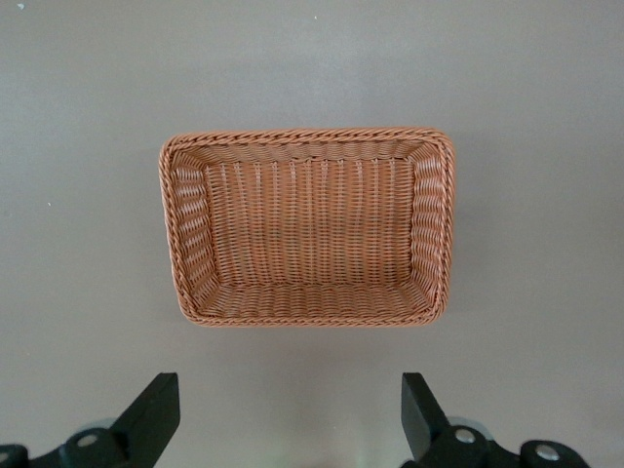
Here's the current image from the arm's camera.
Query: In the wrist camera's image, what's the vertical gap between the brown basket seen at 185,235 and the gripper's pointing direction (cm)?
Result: up by 3.8
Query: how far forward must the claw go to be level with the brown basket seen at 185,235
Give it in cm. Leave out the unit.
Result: 31.4
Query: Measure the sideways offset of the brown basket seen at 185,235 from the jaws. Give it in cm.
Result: left by 15.3
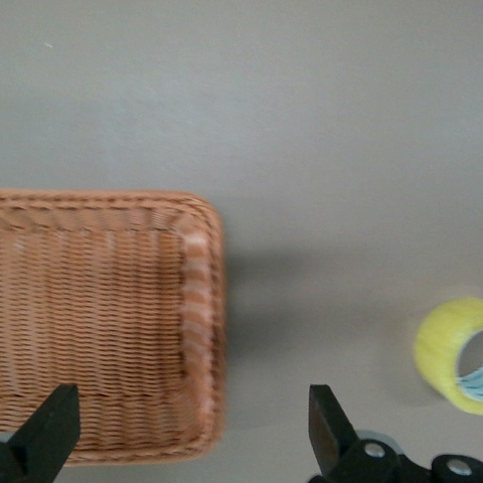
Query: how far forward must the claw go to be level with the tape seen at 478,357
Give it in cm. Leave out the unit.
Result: 26.2
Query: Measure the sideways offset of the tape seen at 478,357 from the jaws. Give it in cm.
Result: right by 29.9
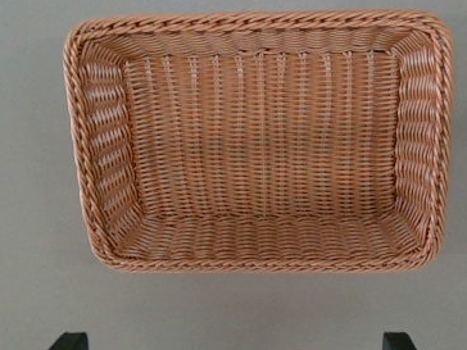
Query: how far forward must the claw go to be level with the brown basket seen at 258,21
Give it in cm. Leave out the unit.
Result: 28.1
